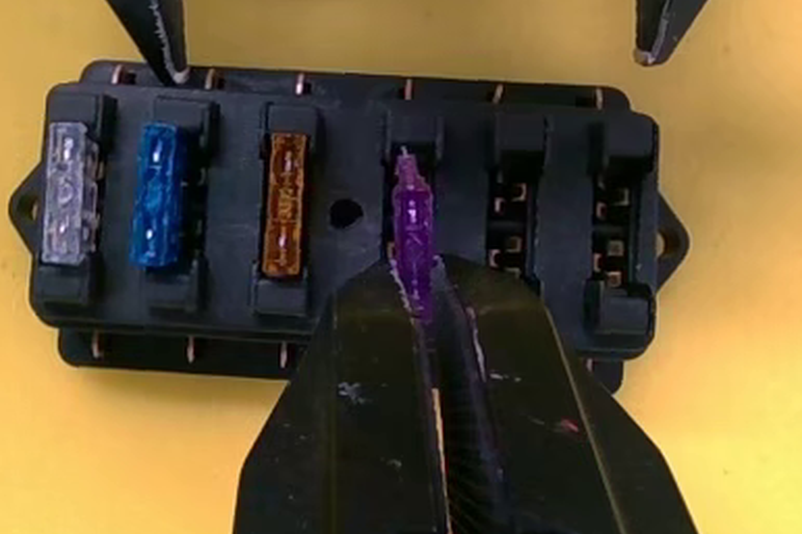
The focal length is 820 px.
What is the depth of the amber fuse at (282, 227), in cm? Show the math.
Physical size ≈ 2.2 cm
Edge pixels: (280, 279), (288, 134)
Size in the image = √((288 − 280)² + (279 − 134)²) = 145 px
Depth = focal length × physical size ÷ size in the image = 820 × 2.2 ÷ 145 = 12.4 cm
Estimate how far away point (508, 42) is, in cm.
14.7
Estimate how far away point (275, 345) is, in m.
0.132
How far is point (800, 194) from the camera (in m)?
0.143
